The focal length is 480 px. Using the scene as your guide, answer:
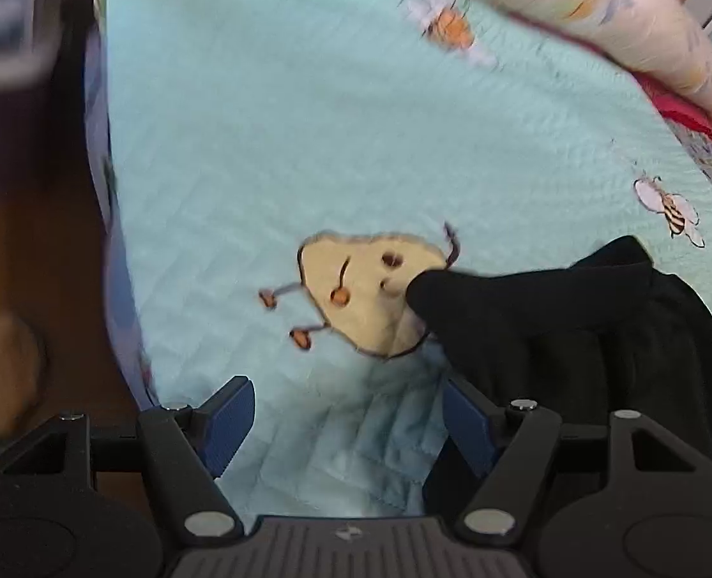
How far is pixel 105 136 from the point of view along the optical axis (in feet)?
0.751

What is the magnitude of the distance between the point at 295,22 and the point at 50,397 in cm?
56.4

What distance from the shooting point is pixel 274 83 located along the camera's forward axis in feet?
0.946

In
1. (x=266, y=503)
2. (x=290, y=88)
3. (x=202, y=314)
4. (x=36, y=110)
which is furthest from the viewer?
(x=36, y=110)

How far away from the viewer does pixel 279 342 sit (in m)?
0.196

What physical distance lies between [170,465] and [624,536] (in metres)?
0.074

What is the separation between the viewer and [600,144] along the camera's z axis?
46.1 centimetres

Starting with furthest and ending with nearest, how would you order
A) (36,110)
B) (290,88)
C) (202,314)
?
1. (36,110)
2. (290,88)
3. (202,314)

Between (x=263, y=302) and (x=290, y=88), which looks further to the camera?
(x=290, y=88)

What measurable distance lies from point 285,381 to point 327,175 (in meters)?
0.128

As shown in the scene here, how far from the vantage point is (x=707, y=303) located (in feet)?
1.373

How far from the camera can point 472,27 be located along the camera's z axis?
1.569ft

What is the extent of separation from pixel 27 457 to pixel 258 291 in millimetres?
139

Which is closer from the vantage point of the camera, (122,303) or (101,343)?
(122,303)

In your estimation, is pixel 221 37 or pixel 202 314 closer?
pixel 202 314

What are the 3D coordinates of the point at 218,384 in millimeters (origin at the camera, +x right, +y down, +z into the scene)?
(-53, 37, 176)

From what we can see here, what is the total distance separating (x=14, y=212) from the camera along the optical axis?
0.657 m

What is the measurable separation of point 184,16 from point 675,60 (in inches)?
35.82

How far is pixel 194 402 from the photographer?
0.552ft

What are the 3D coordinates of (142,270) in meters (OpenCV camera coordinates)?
(-0.092, -0.008, 0.191)

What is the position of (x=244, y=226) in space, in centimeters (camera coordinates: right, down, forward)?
(-5.3, -3.0, 22.2)

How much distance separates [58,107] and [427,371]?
2.440ft

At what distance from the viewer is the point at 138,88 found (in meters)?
0.243
